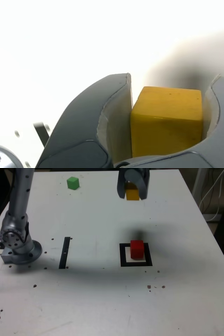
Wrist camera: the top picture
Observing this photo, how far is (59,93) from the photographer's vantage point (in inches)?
12.68

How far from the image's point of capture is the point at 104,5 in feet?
0.864

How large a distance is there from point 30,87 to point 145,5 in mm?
212

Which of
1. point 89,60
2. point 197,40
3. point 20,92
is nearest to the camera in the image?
point 197,40

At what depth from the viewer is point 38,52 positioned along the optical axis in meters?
0.309

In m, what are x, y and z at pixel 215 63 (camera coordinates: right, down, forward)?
(0.132, -0.027, 0.249)

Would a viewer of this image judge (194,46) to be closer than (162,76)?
Yes

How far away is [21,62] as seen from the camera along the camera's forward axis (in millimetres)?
322

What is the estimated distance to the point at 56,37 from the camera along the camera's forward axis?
295mm

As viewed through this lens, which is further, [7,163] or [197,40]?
[7,163]

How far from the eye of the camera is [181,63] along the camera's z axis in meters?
0.260

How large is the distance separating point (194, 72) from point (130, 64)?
3.36 inches

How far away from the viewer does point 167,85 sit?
276 millimetres

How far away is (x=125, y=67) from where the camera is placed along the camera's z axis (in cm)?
28.2

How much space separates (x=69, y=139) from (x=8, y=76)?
300 mm

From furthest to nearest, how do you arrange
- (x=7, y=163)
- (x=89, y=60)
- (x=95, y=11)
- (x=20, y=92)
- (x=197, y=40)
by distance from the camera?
(x=7, y=163), (x=20, y=92), (x=89, y=60), (x=95, y=11), (x=197, y=40)

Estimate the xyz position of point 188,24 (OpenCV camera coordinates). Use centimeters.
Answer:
(9.3, -7.2, 24.4)

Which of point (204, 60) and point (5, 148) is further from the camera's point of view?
point (5, 148)

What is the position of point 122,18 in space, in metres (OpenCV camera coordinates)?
(0.014, -0.083, 0.262)

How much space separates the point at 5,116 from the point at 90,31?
0.713 feet

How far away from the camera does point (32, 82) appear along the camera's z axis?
0.328 metres

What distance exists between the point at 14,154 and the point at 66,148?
0.372 metres

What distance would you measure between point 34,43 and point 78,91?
92mm
